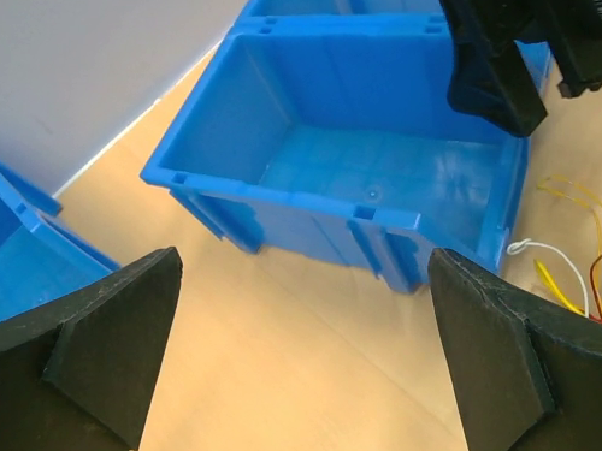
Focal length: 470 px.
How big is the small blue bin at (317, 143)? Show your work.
Physical size ≈ 24.5 cm
Edge pixels: (191, 94), (522, 180)
Apparent size = √((522 - 191)² + (180 - 94)²) = 342 px
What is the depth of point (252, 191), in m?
0.301
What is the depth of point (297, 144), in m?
0.446
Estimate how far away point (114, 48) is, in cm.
50.8
